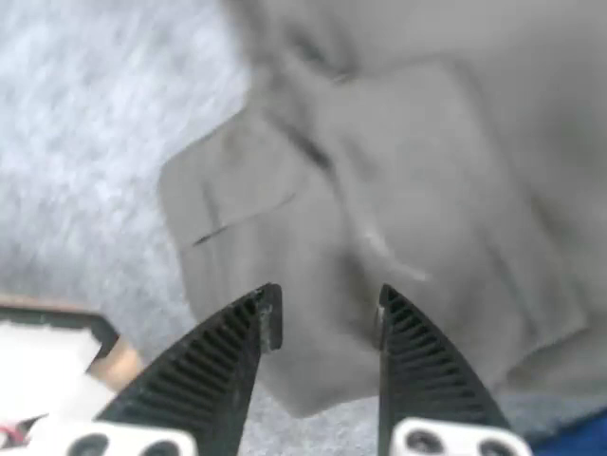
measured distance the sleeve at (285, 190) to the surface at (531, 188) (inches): 3
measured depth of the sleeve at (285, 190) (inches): 6
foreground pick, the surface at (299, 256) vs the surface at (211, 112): surface at (211, 112)
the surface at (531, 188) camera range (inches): 6
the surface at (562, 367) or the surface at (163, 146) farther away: surface at (562, 367)
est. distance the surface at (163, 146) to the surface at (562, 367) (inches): 7
